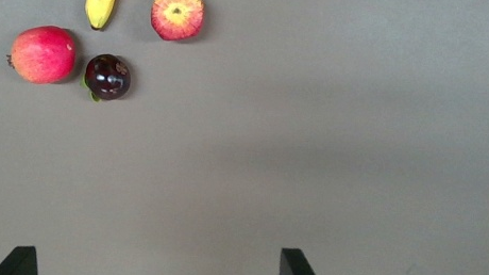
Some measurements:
Which way, left or right, should the red fruit located at [43, 50] be dragged across the image to reach the smooth red-pink fruit located at [176, 15]? right
If the gripper has to get away from the smooth red-pink fruit located at [176, 15], which way should it move vertically in the image, down or up? down
Up or down: which image direction moves the gripper toward the red fruit located at [43, 50]? up
